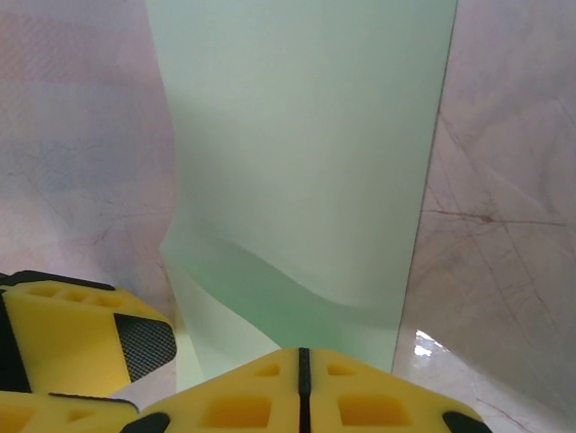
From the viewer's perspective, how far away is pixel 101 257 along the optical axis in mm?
204

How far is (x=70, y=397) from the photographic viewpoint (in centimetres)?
10.2

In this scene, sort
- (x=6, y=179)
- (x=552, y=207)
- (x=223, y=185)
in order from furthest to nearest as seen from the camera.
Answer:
(x=6, y=179) → (x=223, y=185) → (x=552, y=207)

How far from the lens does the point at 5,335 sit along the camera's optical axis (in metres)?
0.147

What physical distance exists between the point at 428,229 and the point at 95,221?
0.545 ft

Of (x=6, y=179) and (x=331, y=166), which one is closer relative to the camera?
(x=331, y=166)

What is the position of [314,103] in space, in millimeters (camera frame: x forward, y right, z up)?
(108, 7, 30)

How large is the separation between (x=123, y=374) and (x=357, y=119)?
12.8cm

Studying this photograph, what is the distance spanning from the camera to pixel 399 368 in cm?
10.7

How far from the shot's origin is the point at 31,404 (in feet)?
0.318

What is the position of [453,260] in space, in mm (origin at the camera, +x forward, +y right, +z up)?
(92, 38, -10)

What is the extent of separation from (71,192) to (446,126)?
0.193m

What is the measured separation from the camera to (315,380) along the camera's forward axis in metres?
0.073

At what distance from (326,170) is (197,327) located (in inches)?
3.58

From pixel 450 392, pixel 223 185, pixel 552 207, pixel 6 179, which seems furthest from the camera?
pixel 6 179

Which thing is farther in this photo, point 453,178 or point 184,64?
point 184,64

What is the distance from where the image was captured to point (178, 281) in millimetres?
165

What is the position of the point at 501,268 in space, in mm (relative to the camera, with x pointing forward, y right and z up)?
(86, 47, -11)

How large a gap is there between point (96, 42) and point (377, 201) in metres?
0.142

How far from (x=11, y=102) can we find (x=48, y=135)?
4.8 centimetres

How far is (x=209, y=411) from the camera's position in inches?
2.61

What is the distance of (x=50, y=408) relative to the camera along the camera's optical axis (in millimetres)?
97
